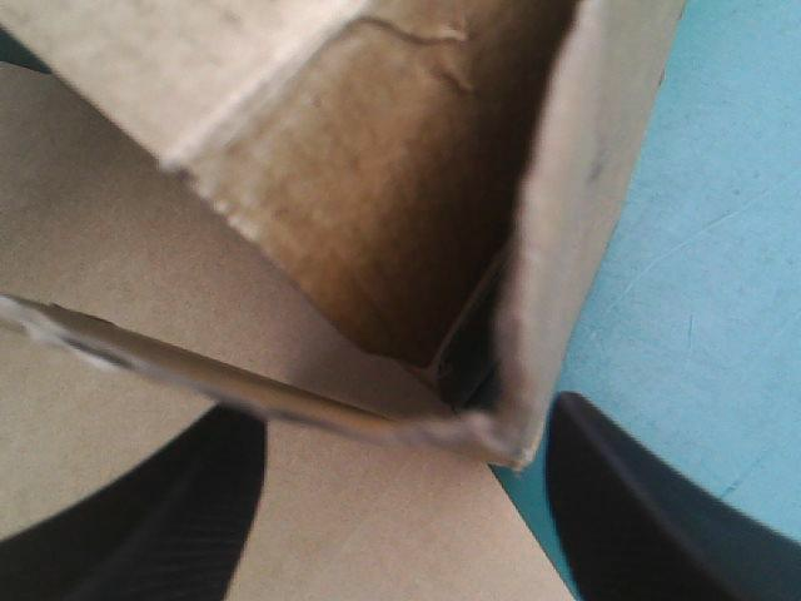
- Which side would I find the teal-green cover at (701,251) on relative to my fingers, left or right? Answer in a sentence.
- To bring the tool in line with the teal-green cover at (701,251), nudge it right.
